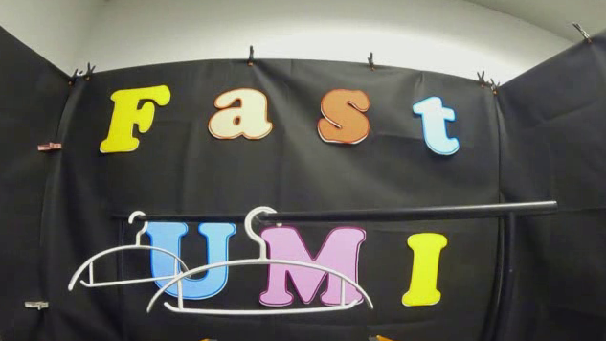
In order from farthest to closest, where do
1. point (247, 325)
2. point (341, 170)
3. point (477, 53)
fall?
point (477, 53), point (341, 170), point (247, 325)

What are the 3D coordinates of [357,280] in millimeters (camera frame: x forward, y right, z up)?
(932, 182, -402)

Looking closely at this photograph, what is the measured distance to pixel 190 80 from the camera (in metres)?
1.113

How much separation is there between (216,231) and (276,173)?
29.4 cm

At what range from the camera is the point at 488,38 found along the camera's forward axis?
151.1cm

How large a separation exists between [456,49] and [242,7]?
1.205m

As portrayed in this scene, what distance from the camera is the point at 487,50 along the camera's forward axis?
1474mm

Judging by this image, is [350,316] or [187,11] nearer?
[350,316]

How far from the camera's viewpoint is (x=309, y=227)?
0.979m

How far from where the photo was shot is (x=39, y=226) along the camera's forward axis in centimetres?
84.7

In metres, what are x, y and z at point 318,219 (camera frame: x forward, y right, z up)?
(0.428, 0.022, -0.079)

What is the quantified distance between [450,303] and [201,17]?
1.944 meters

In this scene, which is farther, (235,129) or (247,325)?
(235,129)

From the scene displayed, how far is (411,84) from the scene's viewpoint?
117.0 centimetres

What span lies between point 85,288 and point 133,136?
687mm

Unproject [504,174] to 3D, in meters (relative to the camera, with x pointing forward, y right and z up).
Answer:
(1.061, 0.821, 0.005)

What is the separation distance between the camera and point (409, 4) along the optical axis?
1.541 metres

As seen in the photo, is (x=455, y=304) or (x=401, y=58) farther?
(x=401, y=58)

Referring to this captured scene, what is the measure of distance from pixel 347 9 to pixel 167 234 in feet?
5.113

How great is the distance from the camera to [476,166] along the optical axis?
1.078m

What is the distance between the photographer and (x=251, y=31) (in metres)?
1.417

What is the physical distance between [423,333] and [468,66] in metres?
1.379

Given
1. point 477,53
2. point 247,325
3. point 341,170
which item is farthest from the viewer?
point 477,53
